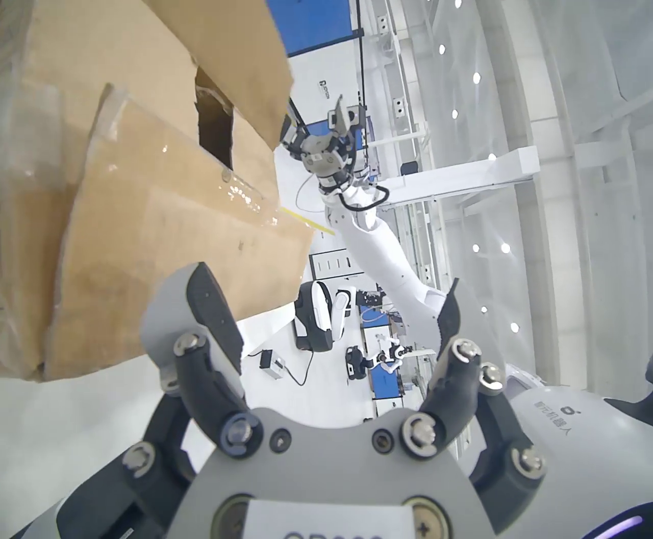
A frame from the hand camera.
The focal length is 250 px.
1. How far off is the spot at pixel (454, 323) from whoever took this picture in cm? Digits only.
10
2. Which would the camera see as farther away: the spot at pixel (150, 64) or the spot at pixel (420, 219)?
spot at pixel (420, 219)
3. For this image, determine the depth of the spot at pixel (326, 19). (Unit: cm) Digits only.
215
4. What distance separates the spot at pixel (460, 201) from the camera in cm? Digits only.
660
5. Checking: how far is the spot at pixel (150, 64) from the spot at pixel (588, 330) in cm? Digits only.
733
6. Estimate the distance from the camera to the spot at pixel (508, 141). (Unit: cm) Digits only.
541
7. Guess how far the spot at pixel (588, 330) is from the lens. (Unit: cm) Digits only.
475
